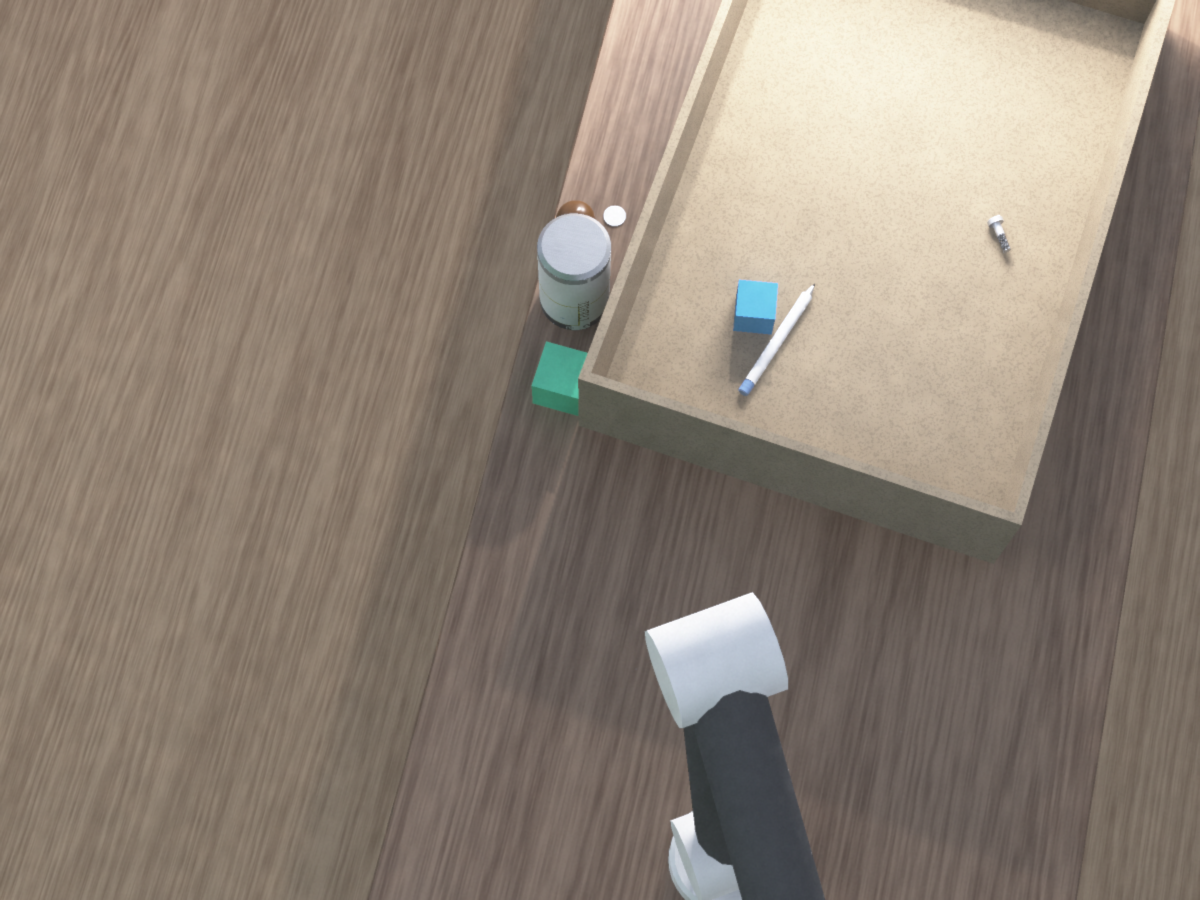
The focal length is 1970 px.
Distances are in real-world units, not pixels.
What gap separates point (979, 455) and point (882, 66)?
41.4 centimetres

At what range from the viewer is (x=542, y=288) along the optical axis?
71.17 inches

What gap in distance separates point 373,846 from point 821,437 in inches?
40.76

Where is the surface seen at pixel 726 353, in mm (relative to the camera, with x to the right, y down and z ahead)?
(119, -91, 1851)

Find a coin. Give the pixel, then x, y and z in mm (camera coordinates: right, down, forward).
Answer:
(614,216), at (14, -225, 1898)

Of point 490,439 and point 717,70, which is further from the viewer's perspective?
point 490,439

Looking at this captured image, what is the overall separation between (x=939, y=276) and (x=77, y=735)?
1.362 meters

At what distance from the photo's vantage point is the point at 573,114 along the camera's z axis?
9.574ft

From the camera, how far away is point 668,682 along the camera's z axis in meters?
1.311

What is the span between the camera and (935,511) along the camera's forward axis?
5.630 feet

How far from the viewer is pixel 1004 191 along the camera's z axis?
6.264ft

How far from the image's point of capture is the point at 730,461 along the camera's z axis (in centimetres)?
177.8

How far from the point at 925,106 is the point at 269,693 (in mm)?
1221

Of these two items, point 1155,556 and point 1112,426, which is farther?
point 1155,556

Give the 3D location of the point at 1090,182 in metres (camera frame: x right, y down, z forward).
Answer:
(0.476, -0.260, 1.913)

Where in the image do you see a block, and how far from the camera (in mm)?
(755,307), 1827 mm

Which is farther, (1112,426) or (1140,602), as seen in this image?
(1140,602)

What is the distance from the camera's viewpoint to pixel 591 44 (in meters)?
2.957

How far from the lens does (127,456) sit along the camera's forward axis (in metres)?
2.736
